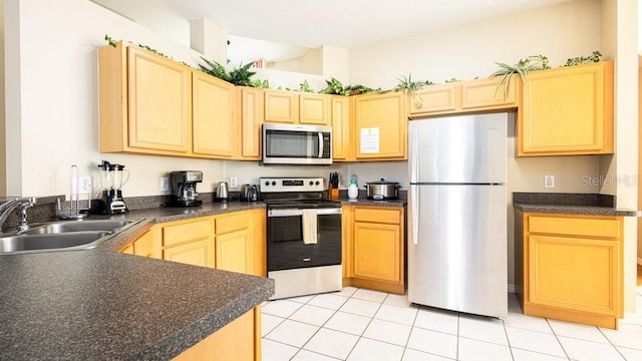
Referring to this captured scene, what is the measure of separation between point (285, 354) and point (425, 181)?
1.70m

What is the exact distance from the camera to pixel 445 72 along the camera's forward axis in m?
3.30

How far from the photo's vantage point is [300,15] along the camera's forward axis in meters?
3.05

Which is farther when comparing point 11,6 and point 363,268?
point 363,268

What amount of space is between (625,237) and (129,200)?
3.88 metres

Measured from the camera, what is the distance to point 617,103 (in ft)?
7.71

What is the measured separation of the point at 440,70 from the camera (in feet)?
10.9

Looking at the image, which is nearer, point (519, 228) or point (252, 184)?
point (519, 228)

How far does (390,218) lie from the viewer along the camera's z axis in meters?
2.94

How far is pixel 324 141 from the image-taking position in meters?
3.25

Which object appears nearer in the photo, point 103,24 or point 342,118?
point 103,24

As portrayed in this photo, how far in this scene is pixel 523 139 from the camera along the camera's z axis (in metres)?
2.62

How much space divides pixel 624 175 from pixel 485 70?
1484 mm

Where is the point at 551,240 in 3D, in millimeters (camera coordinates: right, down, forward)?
(1775, 460, 2365)

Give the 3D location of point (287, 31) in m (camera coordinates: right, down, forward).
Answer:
(-0.37, -1.64, 3.38)

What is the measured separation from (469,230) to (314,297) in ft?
4.95

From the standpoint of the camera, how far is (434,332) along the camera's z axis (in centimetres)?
224

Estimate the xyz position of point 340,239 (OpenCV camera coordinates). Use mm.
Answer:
(193, 580, 3029)

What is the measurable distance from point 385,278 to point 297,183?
1363 mm

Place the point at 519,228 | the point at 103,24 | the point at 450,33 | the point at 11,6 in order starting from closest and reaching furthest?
the point at 11,6
the point at 103,24
the point at 519,228
the point at 450,33

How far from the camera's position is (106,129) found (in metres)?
2.15

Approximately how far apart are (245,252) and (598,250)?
2.75m

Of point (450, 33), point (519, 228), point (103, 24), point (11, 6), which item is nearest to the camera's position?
point (11, 6)
